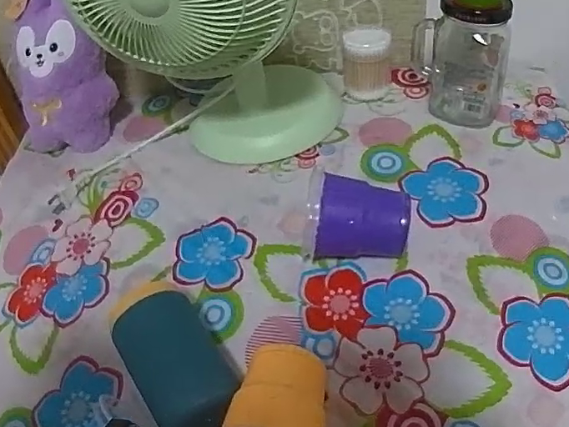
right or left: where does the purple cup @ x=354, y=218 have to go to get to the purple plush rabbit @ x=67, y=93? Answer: Left.
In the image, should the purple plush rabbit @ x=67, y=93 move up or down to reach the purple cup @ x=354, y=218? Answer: Down.
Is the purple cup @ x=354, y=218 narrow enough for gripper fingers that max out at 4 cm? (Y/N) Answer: N.
